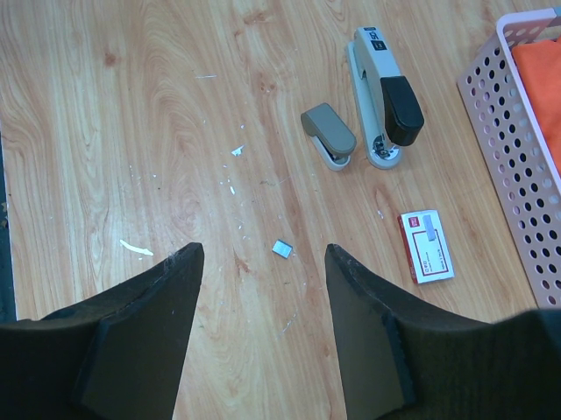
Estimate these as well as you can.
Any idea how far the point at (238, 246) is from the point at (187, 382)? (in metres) roughly 0.128 metres
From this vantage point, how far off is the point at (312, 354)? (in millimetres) roughly 312 millimetres
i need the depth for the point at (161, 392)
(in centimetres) roughly 9.8 centimetres
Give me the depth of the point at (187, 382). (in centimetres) roughly 29.8 centimetres
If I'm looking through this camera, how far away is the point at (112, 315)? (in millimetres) roughly 73 millimetres
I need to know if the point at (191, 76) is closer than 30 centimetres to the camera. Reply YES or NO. NO
